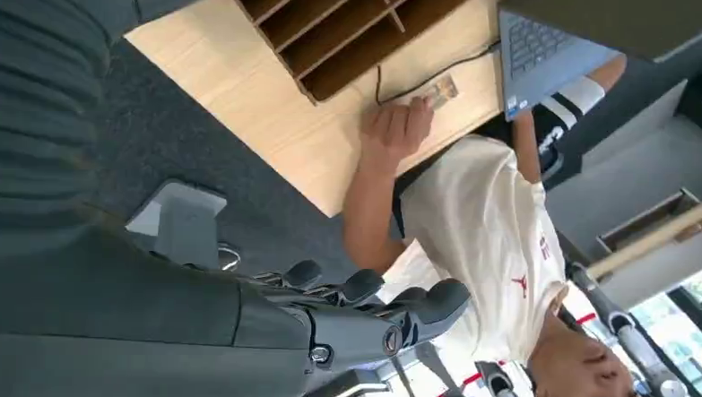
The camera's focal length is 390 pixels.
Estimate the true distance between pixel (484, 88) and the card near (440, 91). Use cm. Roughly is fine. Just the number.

9

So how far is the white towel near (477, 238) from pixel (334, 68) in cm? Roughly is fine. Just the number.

Not in frame

